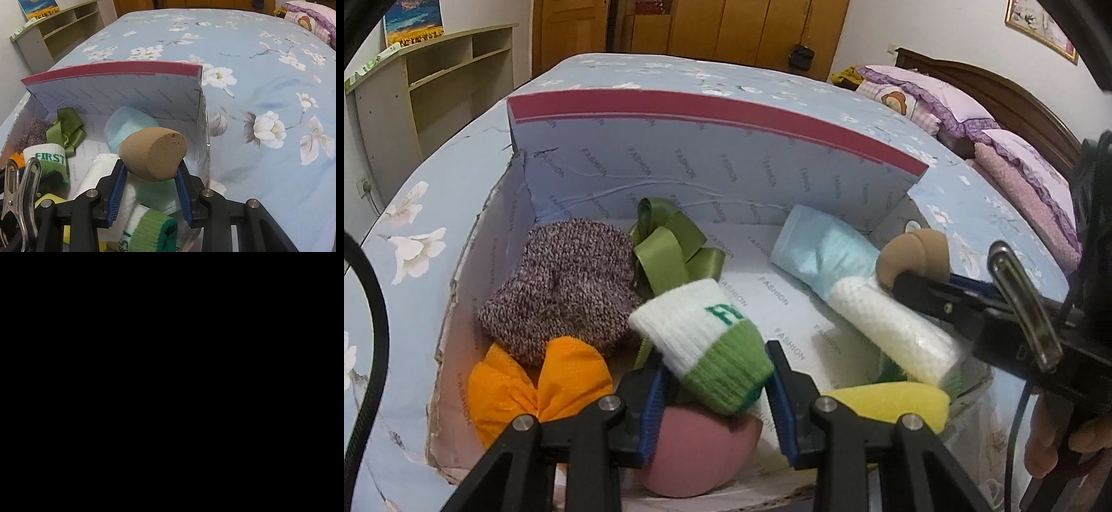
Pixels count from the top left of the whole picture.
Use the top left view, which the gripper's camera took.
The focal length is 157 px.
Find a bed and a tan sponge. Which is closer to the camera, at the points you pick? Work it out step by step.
Bed: pixel (265, 74), depth ≈ 25.0 cm
Tan sponge: pixel (153, 156), depth ≈ 9.7 cm
Depths: 9.7 < 25.0
Closer: tan sponge
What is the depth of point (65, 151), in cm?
18.1
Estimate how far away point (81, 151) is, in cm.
19.3
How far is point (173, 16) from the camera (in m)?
0.677
